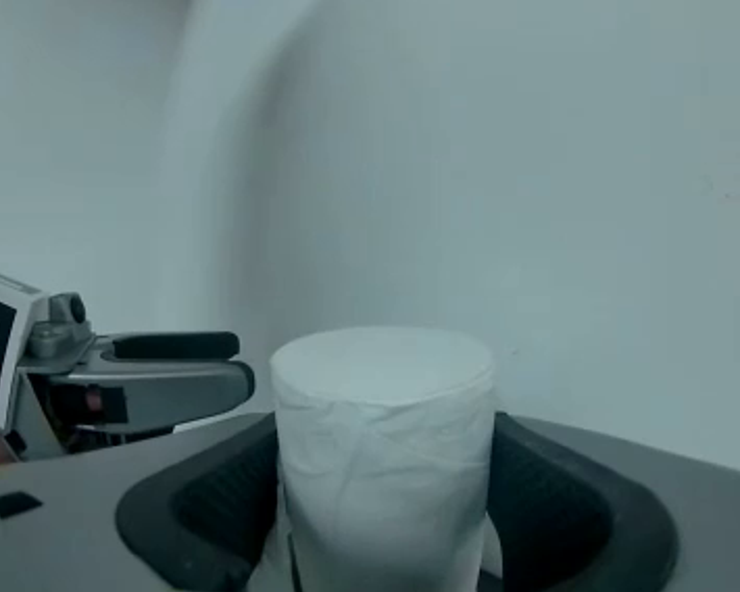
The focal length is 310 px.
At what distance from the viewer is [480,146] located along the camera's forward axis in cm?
11.6

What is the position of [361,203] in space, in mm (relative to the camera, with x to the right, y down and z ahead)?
(-5, -51, 168)

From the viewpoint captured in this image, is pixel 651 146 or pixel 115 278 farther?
pixel 115 278

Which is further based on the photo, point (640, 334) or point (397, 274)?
point (397, 274)

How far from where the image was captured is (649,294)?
0.253 ft

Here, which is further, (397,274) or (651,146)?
(397,274)

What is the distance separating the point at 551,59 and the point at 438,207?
0.076 metres

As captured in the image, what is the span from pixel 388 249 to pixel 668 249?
0.117 meters

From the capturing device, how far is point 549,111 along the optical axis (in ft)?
0.305

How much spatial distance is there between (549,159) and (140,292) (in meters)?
1.068

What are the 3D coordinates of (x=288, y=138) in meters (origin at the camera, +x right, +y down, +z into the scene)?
(-0.065, -0.122, 0.225)

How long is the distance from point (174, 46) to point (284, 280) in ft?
3.925

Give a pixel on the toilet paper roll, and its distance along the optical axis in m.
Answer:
(378, 484), 0.067 m

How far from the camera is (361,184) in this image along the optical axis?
6.56 inches

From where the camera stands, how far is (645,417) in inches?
3.08

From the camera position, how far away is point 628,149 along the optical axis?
76mm

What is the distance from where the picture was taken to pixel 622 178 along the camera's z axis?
0.259ft

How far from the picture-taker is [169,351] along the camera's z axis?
0.758 ft
